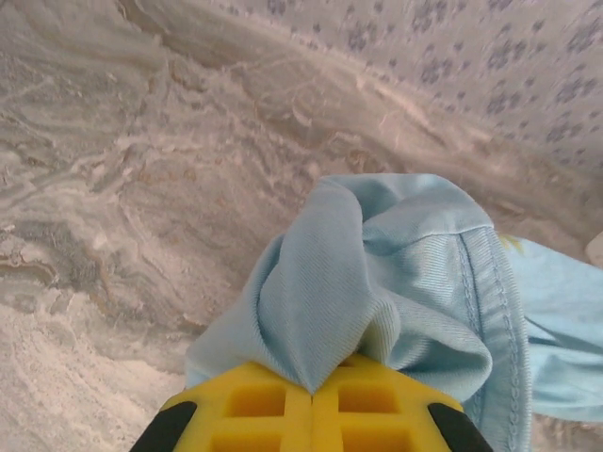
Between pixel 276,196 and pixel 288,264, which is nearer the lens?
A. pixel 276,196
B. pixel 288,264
B
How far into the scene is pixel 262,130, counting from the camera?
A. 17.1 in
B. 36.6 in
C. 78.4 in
A
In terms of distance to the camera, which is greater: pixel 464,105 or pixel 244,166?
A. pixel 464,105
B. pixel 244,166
A
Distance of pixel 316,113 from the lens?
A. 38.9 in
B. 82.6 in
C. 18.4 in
C
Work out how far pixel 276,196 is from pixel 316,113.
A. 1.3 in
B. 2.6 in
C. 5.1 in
C
